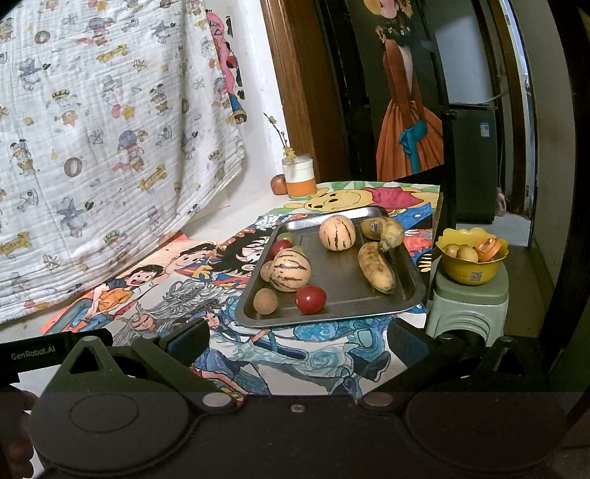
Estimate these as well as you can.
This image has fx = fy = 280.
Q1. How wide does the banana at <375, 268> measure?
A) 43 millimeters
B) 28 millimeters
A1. B) 28 millimeters

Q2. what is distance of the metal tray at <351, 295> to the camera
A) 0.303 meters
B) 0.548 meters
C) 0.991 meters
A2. A) 0.303 meters

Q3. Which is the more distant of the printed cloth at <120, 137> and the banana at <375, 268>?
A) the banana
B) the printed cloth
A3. B) the printed cloth

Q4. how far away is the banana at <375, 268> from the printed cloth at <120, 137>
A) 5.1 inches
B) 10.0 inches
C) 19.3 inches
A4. C) 19.3 inches

